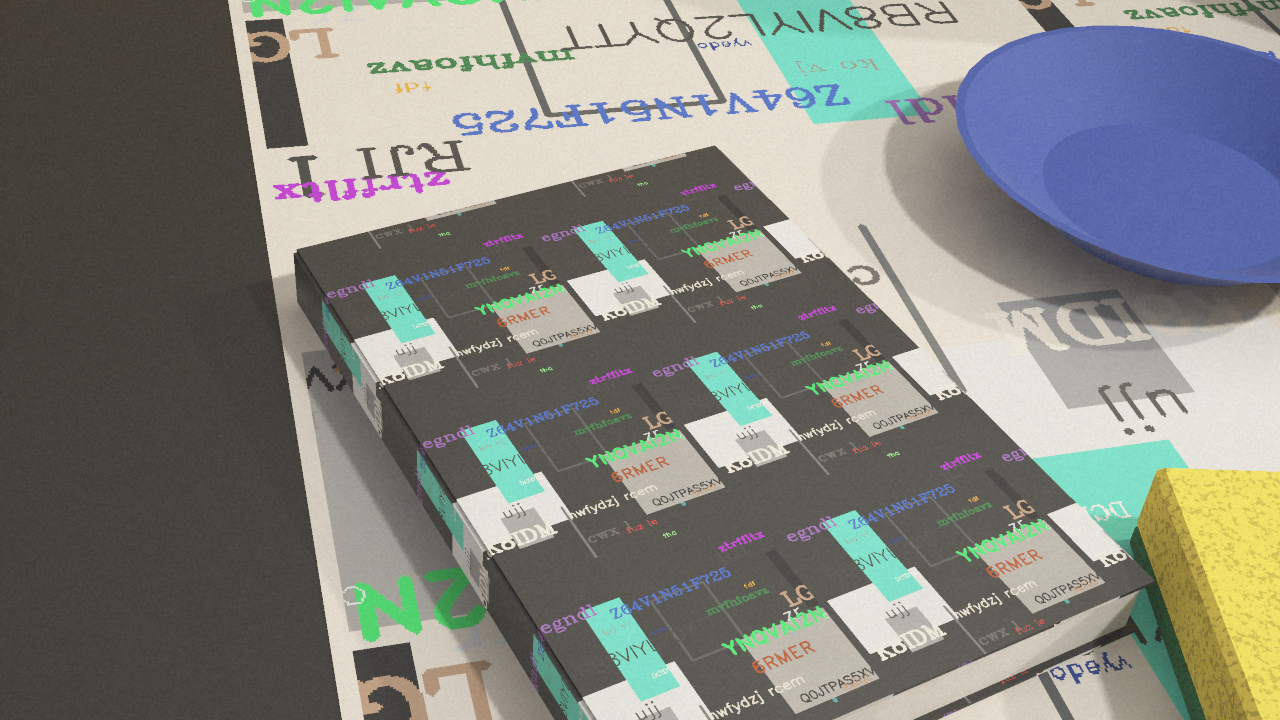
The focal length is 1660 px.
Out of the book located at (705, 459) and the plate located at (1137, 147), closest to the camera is the book.
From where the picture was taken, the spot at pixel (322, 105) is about 55 centimetres away.
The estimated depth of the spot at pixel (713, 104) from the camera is 57 centimetres.
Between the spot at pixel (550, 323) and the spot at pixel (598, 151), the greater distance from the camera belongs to the spot at pixel (598, 151).
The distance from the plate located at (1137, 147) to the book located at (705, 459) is 24 centimetres.
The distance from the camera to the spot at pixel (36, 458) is 42 centimetres.
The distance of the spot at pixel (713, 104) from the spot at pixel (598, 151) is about 5 centimetres.
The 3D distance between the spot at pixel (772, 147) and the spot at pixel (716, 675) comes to 24 centimetres.
